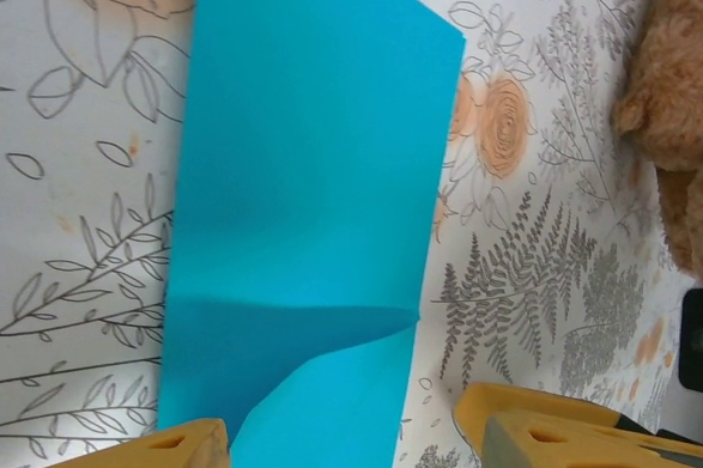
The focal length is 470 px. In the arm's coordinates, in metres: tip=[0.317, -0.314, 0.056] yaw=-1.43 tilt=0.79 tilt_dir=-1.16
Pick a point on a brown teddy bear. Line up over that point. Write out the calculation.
Brown teddy bear: at (677, 107)
Going straight down, the gripper lands at: (239, 369)
Error right in the image ~ 0.237 m
Error up in the image ~ 0.071 m
Image right, in the arm's axes = (cos(yaw), sin(yaw)) = (cos(-1.43), sin(-1.43)) = (0.140, -0.990)
Image up, in the arm's axes = (-sin(yaw), cos(yaw)) = (0.990, 0.140)
Move = error right * image right + error up * image up = 0.237 * (0.140, -0.990) + 0.071 * (0.990, 0.140) = (0.103, -0.225) m
New position = tip + move = (0.317, -0.314) + (0.103, -0.225) = (0.420, -0.539) m
Distance to move = sqrt(0.103**2 + (-0.225)**2) = 0.247 m
Lined up before moving (within 0.02 m)? 0.247 >= 0.02, so no
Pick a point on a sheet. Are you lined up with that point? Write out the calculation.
Sheet: at (546, 251)
Going straight down, the gripper lands at: (239, 369)
Error right in the image ~ 0.179 m
Error up in the image ~ 0.000 m
Image right, in the arm's axes = (cos(yaw), sin(yaw)) = (cos(-1.43), sin(-1.43)) = (0.140, -0.990)
Image up, in the arm's axes = (-sin(yaw), cos(yaw)) = (0.990, 0.140)
Move = error right * image right + error up * image up = 0.179 * (0.140, -0.990) + 0.000 * (0.990, 0.140) = (0.025, -0.177) m
New position = tip + move = (0.317, -0.314) + (0.025, -0.177) = (0.342, -0.491) m
Distance to move = sqrt(0.025**2 + (-0.177)**2) = 0.179 m
Lined up (within 0.02 m)? 0.179 >= 0.02, so no
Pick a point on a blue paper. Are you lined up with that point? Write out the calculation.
Blue paper: at (322, 78)
Going straight down, the gripper lands at: (239, 369)
Error right in the image ~ 0.031 m
Error up in the image ~ 0.073 m
Image right, in the arm's axes = (cos(yaw), sin(yaw)) = (cos(-1.43), sin(-1.43)) = (0.140, -0.990)
Image up, in the arm's axes = (-sin(yaw), cos(yaw)) = (0.990, 0.140)
Move = error right * image right + error up * image up = 0.031 * (0.140, -0.990) + 0.073 * (0.990, 0.140) = (0.077, -0.020) m
New position = tip + move = (0.317, -0.314) + (0.077, -0.020) = (0.394, -0.334) m
Distance to move = sqrt(0.077**2 + (-0.020)**2) = 0.080 m
Lined up (within 0.02 m)? 0.080 >= 0.02, so no
